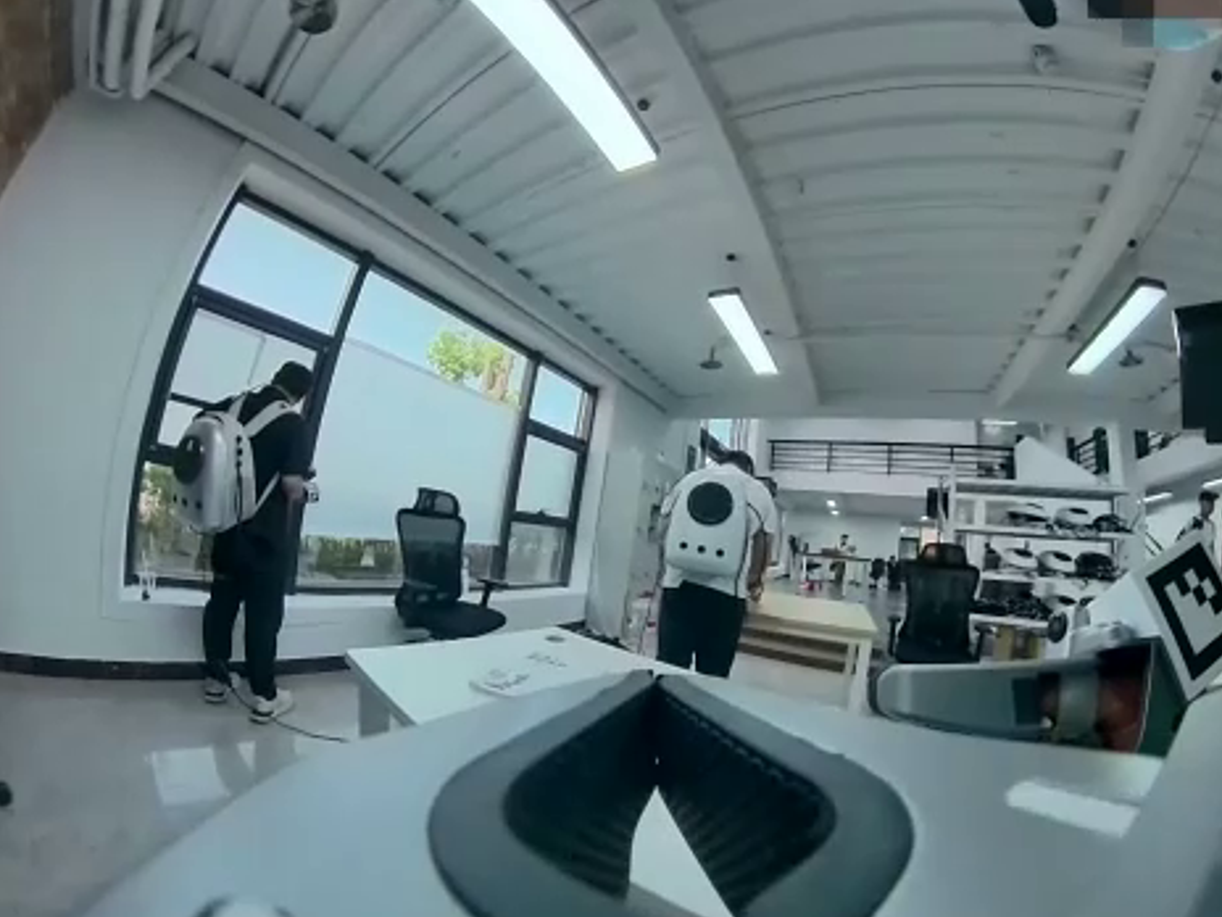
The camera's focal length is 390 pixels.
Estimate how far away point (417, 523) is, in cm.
223.7
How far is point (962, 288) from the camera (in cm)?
212.3
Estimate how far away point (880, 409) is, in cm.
396.9
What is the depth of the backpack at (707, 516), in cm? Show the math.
Actual size: about 40.2 cm
Edge pixels: (707, 475), (707, 575)
Size in pixels = 575 - 475 = 100 px
Distance from the camera = focal length * actual size / size in pixels = 390 * 40.2 / 100 = 156.8 cm
